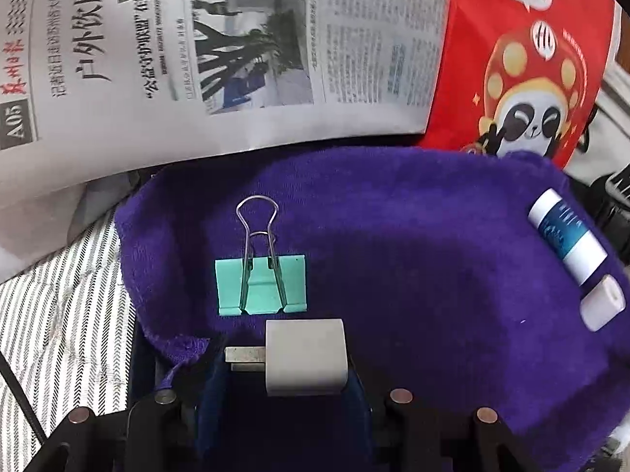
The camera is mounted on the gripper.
1. What is the true 3D distance from the green binder clip seen at (253, 285) to the newspaper seen at (110, 51) (cm)?
About 12.7 centimeters apart.
